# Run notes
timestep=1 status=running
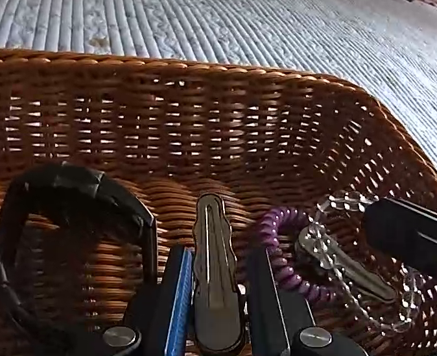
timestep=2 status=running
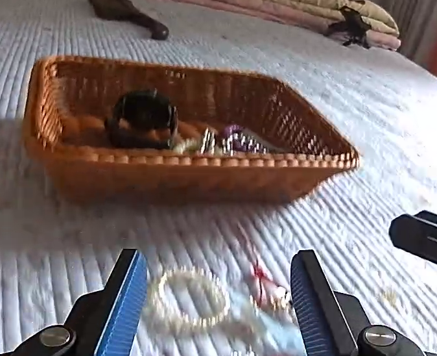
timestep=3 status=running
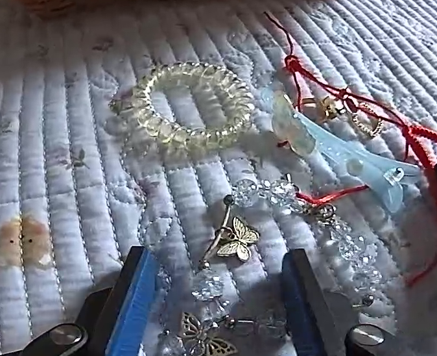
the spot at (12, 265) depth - 12.0 centimeters
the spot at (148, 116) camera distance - 16.4 centimeters
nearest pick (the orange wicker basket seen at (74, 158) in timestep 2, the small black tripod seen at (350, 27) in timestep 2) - The orange wicker basket
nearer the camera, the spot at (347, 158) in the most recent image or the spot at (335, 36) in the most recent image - The spot at (347, 158) in the most recent image
